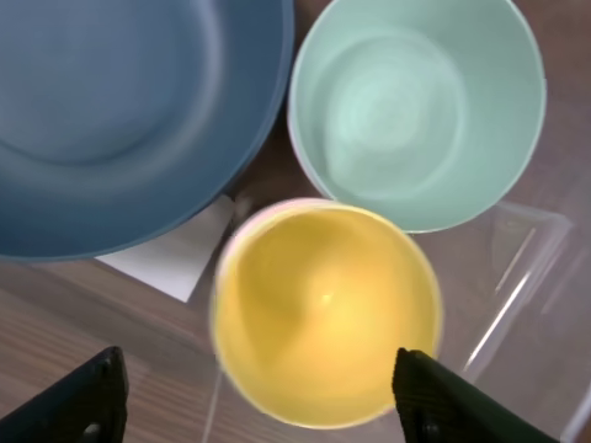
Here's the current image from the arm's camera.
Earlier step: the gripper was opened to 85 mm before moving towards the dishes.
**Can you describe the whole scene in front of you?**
I'm looking down at a brown surface with a large blue dish, a pale green cup or bowl and a yellow one close together. There is a flat white piece partly under the blue dish and something clear and plastic-like on the right. Two dark gripper fingers show at the bottom of the view.

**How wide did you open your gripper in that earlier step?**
I opened my gripper to 85 mm.

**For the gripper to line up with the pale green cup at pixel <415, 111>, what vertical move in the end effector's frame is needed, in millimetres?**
The pale green cup at pixel <415, 111> is 33 mm up.

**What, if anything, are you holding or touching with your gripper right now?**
Possibly the yellow cup's rim

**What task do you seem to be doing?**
I seem to be handling or stacking colourful cups or bowls, with my gripper near the yellow one.

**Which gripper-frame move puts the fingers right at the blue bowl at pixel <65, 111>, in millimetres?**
Should be 108 mm left, 37 mm up and 140 mm forward.

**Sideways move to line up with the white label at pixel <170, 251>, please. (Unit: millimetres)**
Around 63 mm left.

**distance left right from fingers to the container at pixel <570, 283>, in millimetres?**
Estimate: 213 mm right.

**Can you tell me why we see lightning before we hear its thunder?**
Light travels much faster than sound, so the flash reaches us first.

